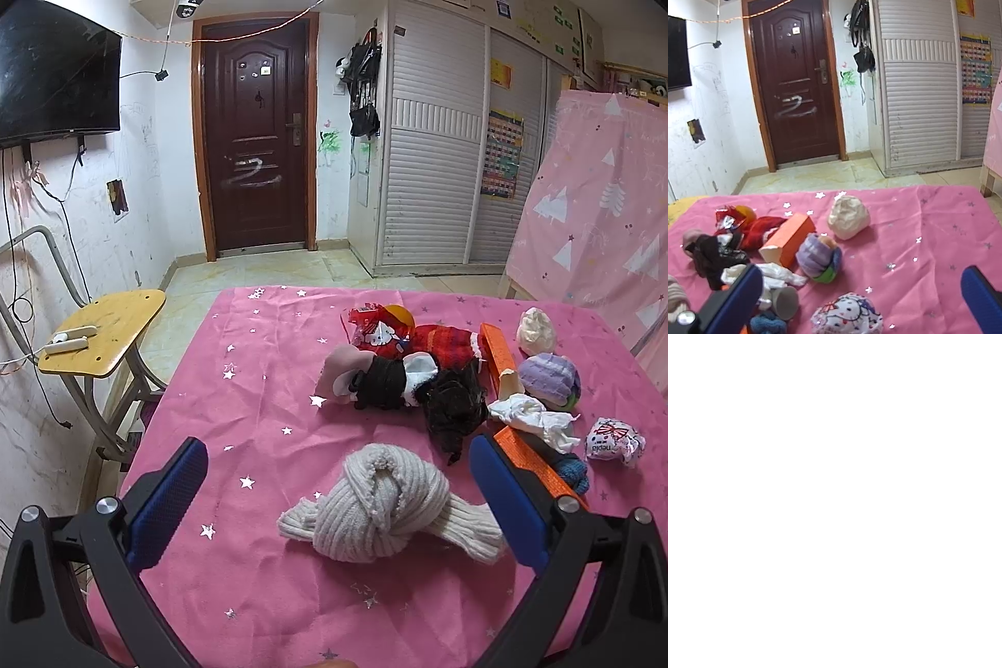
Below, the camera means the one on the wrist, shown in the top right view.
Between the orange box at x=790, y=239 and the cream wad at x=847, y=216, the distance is 7.8 cm.
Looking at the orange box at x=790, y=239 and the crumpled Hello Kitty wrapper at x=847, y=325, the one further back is the orange box.
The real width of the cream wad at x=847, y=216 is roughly 5.5 cm.
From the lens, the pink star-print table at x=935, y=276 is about 24.0 cm away.
